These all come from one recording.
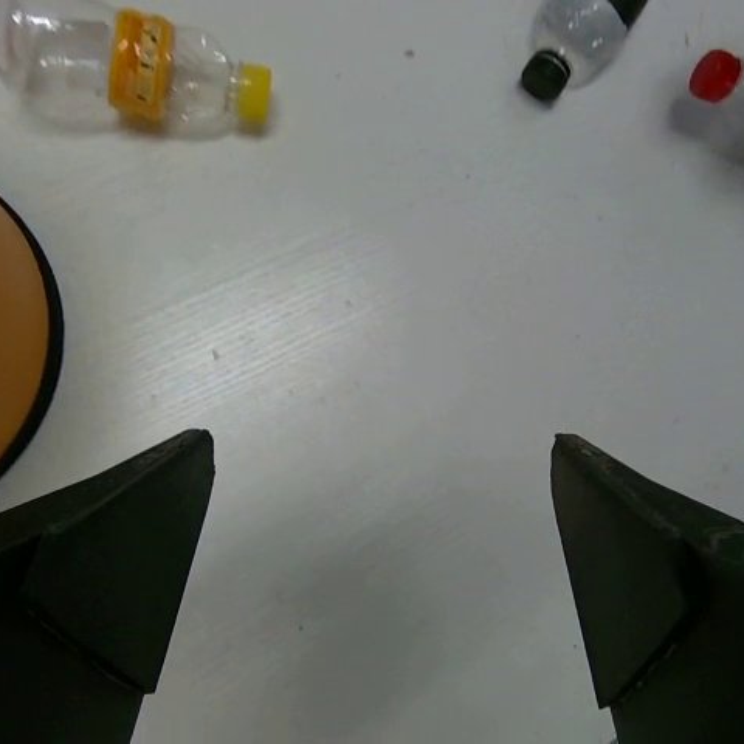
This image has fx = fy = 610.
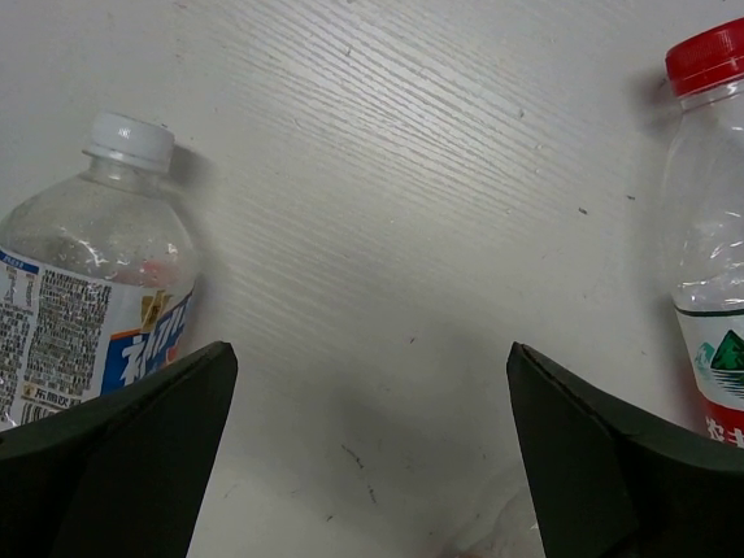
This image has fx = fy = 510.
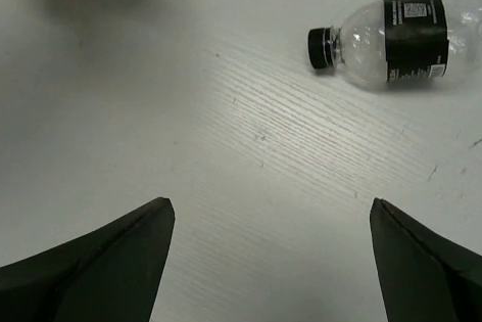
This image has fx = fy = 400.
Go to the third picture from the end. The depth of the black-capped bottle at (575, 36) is 0.417 meters.
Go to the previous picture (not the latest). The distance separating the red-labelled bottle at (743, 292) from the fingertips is 0.141 meters.
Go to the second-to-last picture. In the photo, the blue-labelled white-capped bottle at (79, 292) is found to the left of the gripper.
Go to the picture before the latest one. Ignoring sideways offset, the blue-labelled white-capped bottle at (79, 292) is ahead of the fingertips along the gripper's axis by 0.034 meters.
